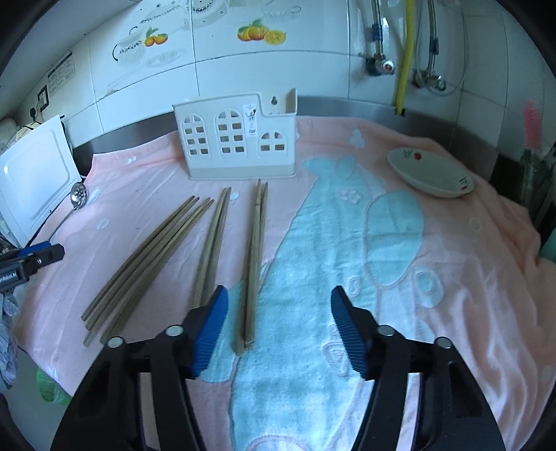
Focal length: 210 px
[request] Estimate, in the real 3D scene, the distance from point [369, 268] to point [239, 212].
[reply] 174 mm
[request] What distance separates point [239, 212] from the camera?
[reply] 277 mm
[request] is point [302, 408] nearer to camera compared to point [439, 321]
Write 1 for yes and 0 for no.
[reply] 1
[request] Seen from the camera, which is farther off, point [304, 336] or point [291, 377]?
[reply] point [304, 336]
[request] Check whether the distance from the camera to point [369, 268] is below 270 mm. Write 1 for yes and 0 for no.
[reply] 1
